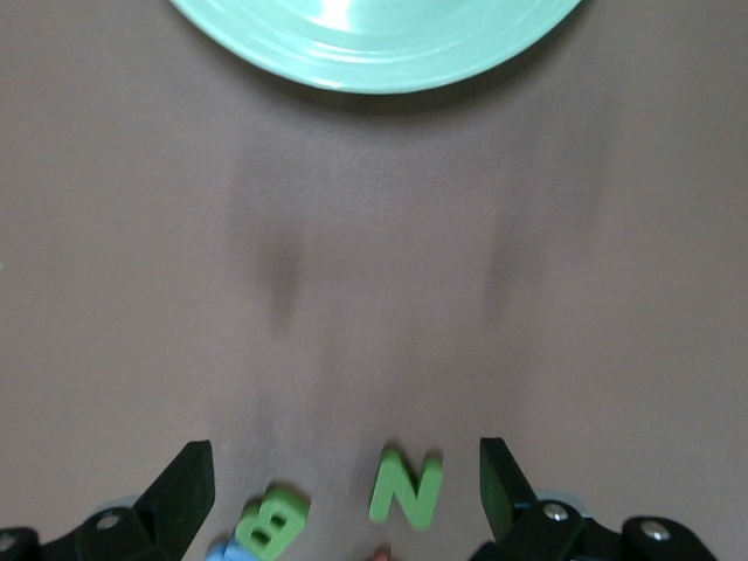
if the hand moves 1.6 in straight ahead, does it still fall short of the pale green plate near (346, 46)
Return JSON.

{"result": false}

